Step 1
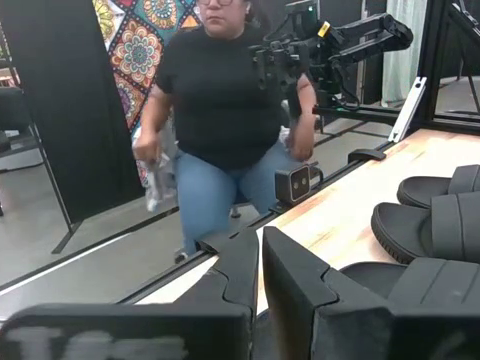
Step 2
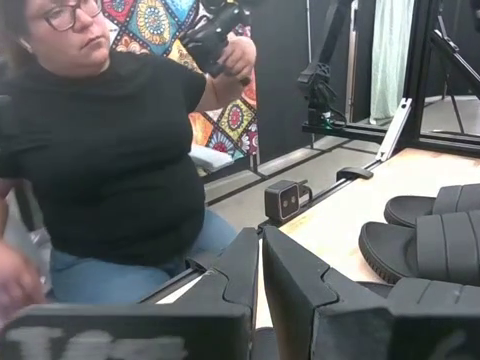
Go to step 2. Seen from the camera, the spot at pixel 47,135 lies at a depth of 47.2 cm.
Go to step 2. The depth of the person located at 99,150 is 49.5 cm.
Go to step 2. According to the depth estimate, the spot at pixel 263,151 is 282.9 cm from the camera.
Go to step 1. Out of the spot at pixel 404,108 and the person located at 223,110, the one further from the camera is the person located at 223,110.
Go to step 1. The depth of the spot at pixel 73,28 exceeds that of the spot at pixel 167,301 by 127.2 cm.
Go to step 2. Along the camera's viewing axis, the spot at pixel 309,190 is 50.8 cm out.
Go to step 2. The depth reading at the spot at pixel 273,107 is 274.4 cm.
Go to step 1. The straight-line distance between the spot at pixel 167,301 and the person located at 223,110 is 59.0 cm.
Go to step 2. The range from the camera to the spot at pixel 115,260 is 55.2 cm.
